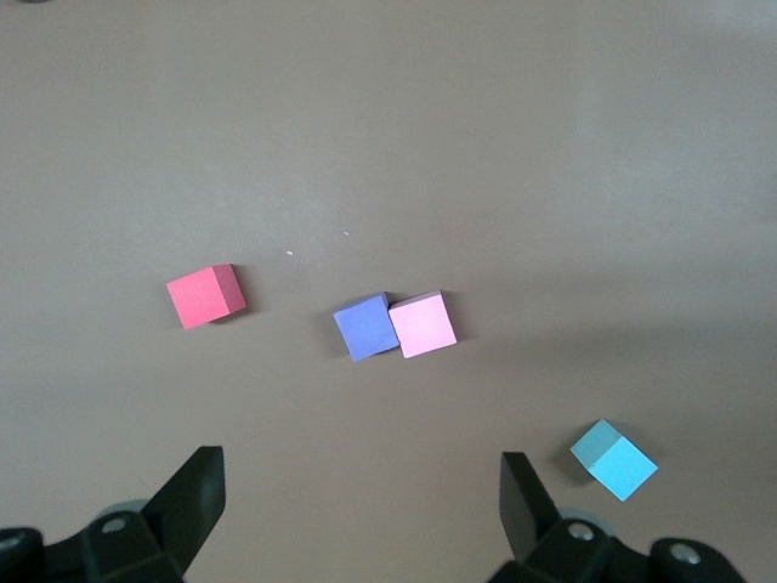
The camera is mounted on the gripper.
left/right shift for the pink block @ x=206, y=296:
21 cm to the left
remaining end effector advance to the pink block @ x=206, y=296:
39 cm
